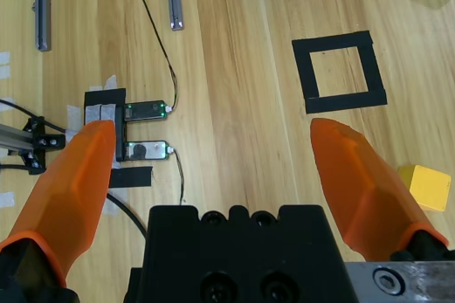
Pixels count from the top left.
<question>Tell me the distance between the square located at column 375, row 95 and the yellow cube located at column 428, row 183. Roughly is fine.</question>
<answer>around 12 centimeters</answer>
